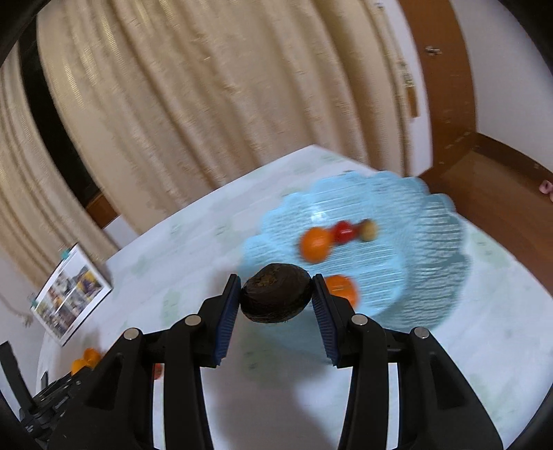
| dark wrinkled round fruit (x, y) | (275, 298) |
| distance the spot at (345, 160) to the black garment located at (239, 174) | not in view |
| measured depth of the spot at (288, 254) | 24.2 cm |
